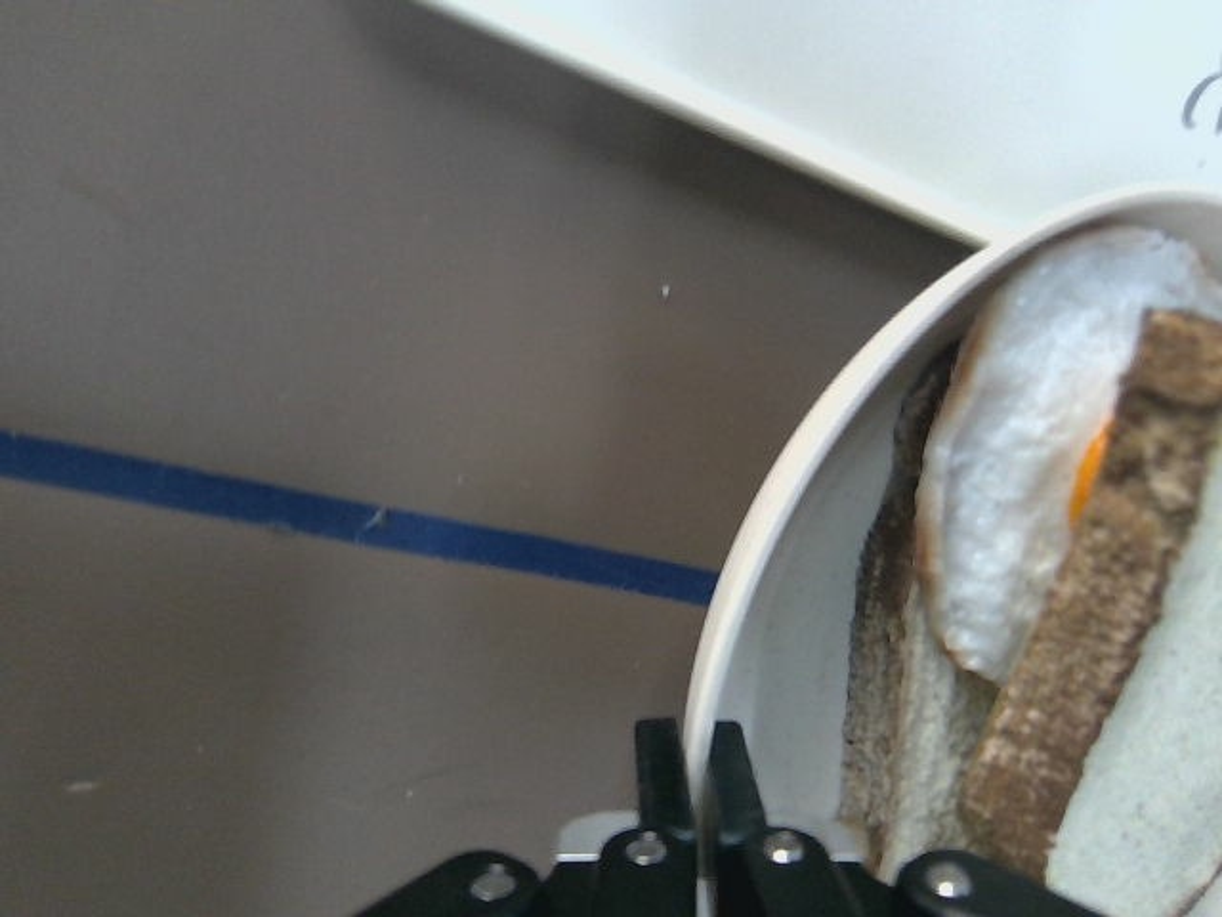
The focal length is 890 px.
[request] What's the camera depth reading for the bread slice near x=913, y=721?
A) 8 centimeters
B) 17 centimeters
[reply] B
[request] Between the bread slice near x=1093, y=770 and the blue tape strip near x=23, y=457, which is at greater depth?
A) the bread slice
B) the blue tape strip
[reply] B
